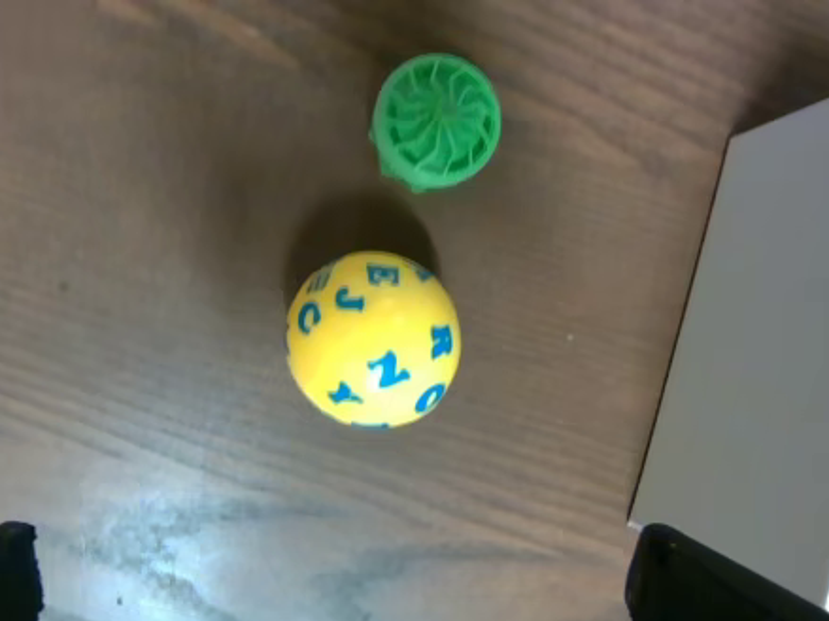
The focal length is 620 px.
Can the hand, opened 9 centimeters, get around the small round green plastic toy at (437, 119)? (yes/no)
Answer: Yes
